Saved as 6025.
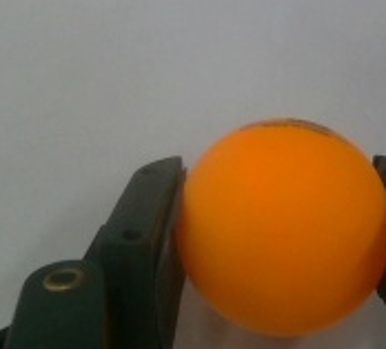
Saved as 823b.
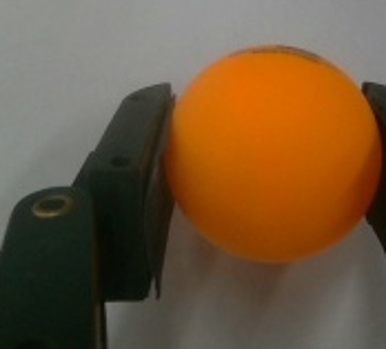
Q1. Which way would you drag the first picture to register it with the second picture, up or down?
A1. Up

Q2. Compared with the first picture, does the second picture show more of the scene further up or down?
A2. Down

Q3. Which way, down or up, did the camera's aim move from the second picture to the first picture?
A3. Up

